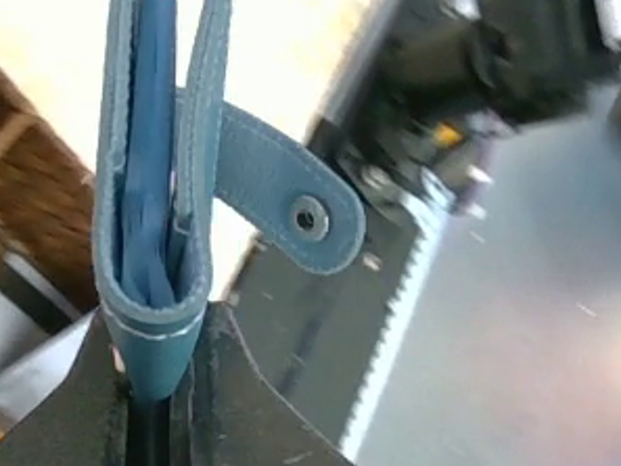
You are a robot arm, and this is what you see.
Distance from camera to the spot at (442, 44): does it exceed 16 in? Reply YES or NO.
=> YES.
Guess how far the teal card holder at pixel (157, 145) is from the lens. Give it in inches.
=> Approx. 4.3 in.
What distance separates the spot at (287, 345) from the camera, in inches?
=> Approx. 19.9 in.
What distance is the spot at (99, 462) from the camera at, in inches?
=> Approx. 3.3 in.
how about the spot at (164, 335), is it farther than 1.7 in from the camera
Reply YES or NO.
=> YES.
